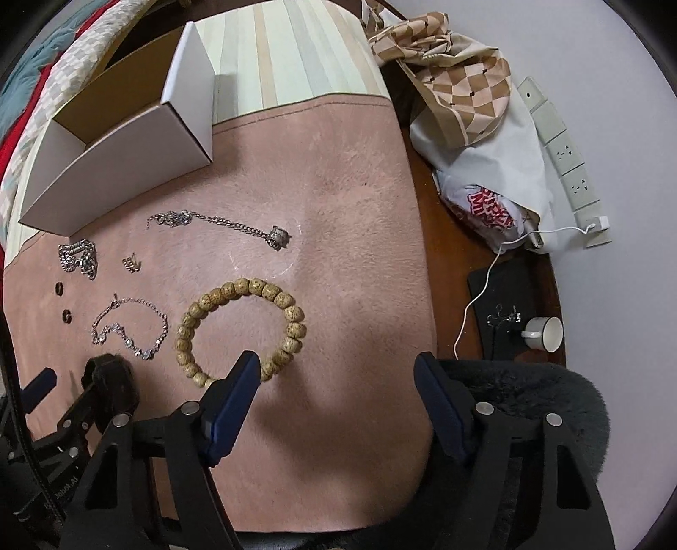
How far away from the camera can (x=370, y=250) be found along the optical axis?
0.16 m

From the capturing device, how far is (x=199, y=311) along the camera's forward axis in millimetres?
149

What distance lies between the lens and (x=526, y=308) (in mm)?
591

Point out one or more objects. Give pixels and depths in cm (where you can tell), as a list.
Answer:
- bead bracelet (240,325)
- wall power strip (567,160)
- patterned bag (465,97): 43.2 cm
- white cable (489,269)
- small white cup (546,334): 49.6 cm

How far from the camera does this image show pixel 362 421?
5.84 inches

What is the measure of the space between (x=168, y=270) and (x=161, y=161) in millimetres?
77

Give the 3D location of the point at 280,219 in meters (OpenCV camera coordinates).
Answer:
(-0.035, -0.043, 0.157)

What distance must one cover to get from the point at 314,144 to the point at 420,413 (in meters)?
0.20

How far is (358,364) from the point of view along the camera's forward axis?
0.15m

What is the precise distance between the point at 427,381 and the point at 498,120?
0.62 metres

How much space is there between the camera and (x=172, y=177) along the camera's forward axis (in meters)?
0.16

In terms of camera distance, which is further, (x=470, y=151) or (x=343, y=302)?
(x=470, y=151)

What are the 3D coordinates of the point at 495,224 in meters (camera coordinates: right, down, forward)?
(0.335, -0.134, 0.466)

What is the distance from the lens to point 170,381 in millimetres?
145

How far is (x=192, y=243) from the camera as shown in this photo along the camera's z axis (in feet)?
0.50

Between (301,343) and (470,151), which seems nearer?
(301,343)

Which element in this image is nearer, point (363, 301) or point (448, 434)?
point (448, 434)

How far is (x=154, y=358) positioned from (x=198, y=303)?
57 mm
